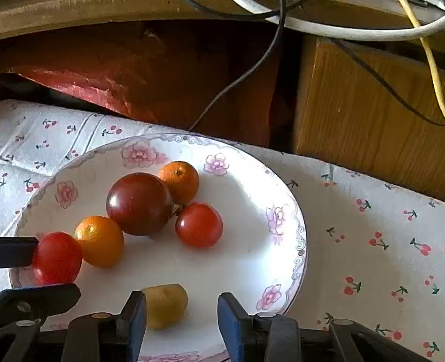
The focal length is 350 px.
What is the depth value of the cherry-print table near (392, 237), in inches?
about 9.2 inches
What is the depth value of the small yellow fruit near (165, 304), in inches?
about 6.7 inches
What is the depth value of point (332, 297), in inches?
about 8.0 inches
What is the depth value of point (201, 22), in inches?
about 15.1 inches
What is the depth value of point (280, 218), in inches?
about 8.7 inches
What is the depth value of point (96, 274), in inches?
about 8.0 inches
